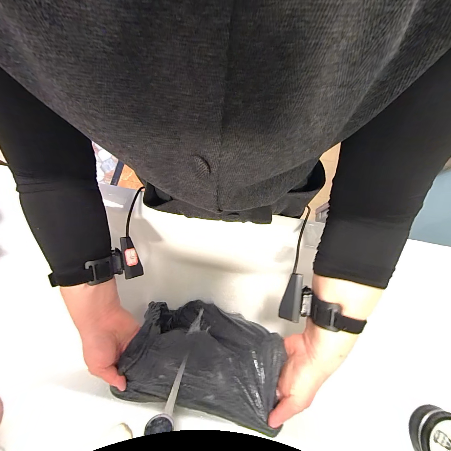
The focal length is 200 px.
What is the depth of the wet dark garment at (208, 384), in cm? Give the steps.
Endpoints: (111, 387), (281, 429)
Real size ≈ 34.2 cm
Apparent size = √((281 - 111)² + (429 - 387)²) = 175 px
Distance = focal length · real size / apparent size = 200 · 34.2 / 175 = 39.1 cm
